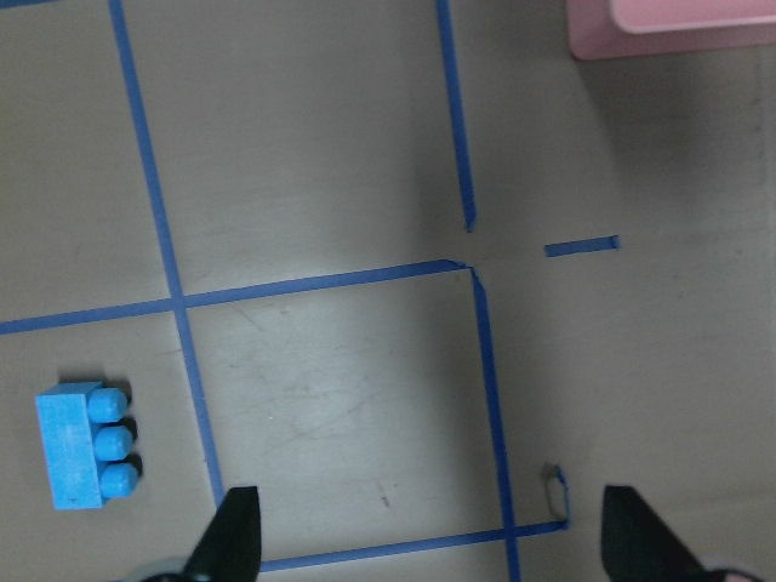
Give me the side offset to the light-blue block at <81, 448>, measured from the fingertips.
Left: 25.2 cm
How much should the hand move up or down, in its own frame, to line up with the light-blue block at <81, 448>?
Down: 9.2 cm
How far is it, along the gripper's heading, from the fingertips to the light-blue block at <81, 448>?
26.1 cm
